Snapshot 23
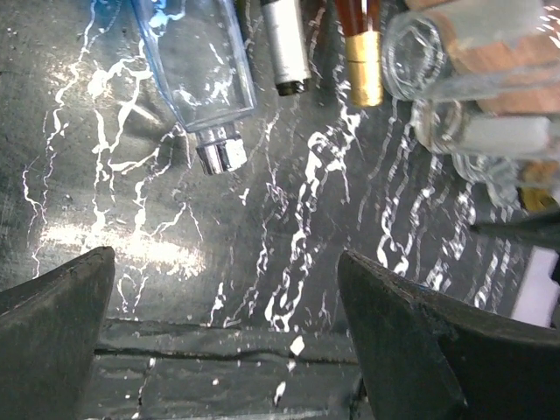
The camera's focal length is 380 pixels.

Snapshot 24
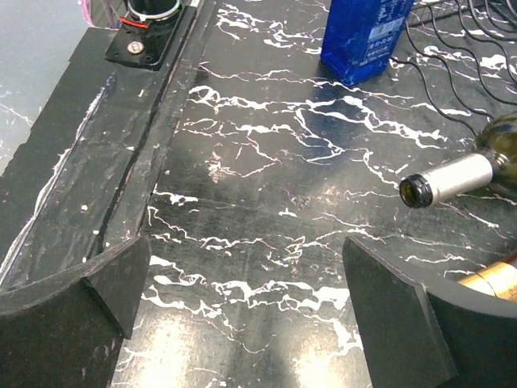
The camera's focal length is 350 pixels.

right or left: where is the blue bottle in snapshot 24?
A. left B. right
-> B. right
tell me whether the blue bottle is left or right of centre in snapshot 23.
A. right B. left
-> B. left
